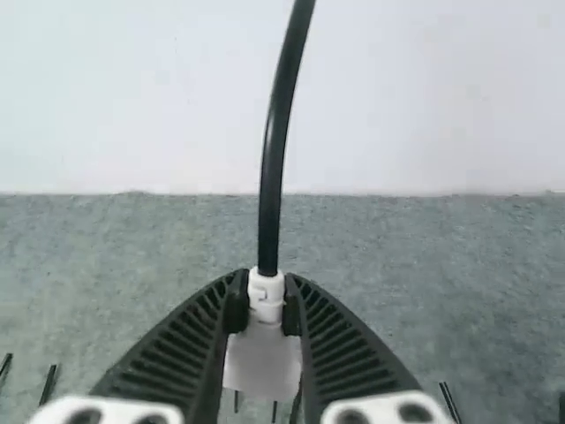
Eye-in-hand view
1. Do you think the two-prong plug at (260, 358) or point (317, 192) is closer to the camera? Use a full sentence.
Depth-wise, of the two-prong plug at (260, 358) and point (317, 192), the nearer is the two-prong plug at (260, 358).
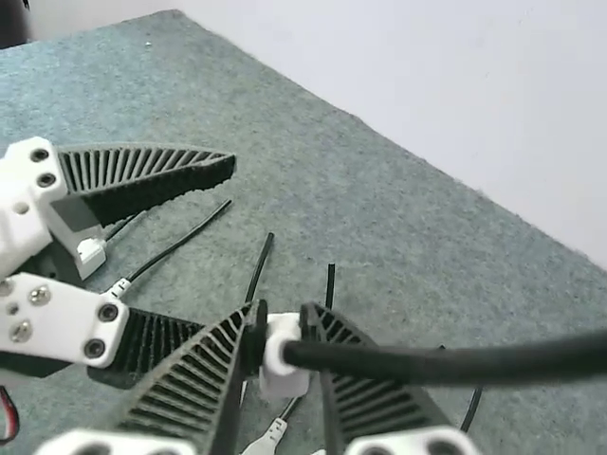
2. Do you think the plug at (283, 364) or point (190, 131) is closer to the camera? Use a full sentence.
Depth-wise, of the plug at (283, 364) and point (190, 131), the nearer is the plug at (283, 364).
